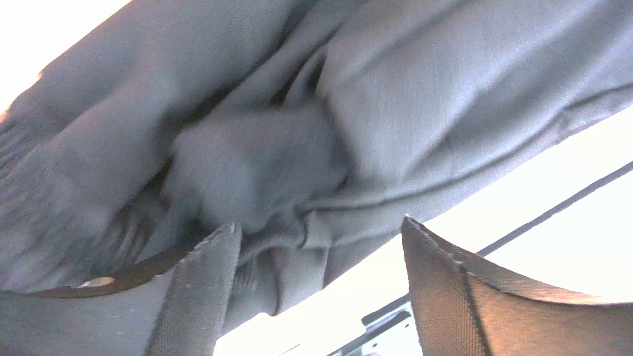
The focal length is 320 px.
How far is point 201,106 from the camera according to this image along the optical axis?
0.148m

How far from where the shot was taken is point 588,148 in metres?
0.317

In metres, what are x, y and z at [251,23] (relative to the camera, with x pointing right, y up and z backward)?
(-0.029, 0.066, -0.134)

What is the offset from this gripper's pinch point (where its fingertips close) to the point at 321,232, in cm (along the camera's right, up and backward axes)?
(0.1, -1.0, -3.4)

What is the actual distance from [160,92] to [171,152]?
26 millimetres

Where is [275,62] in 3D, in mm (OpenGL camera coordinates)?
(-21, 54, -145)

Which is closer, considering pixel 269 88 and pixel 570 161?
pixel 269 88

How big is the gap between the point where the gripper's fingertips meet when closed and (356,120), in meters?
0.051

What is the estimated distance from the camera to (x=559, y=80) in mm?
203

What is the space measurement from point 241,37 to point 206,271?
0.313ft

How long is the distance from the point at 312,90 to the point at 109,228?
0.378 ft

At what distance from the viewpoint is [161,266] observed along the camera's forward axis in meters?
0.089

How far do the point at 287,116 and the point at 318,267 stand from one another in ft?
0.311

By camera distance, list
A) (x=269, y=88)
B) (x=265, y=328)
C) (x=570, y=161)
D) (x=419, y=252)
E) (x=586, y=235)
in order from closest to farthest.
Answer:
(x=419, y=252)
(x=269, y=88)
(x=265, y=328)
(x=570, y=161)
(x=586, y=235)

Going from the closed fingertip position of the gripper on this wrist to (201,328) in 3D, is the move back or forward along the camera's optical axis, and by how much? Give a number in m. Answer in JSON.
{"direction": "back", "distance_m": 0.048}

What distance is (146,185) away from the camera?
0.495 feet

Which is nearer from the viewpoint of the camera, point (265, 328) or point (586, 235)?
point (265, 328)

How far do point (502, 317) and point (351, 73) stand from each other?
0.371 ft

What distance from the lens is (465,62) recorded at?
0.161m

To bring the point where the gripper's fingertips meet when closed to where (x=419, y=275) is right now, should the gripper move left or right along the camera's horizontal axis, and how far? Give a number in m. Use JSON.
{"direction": "right", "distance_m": 0.037}

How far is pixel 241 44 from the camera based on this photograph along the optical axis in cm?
13.7

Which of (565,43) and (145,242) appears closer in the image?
(145,242)

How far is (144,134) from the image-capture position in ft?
0.450

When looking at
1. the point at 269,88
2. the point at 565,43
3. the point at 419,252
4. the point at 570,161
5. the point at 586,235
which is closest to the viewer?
the point at 419,252

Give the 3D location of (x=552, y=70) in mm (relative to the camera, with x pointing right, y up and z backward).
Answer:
(145, 70, -199)

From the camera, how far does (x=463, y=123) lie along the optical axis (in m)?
0.196
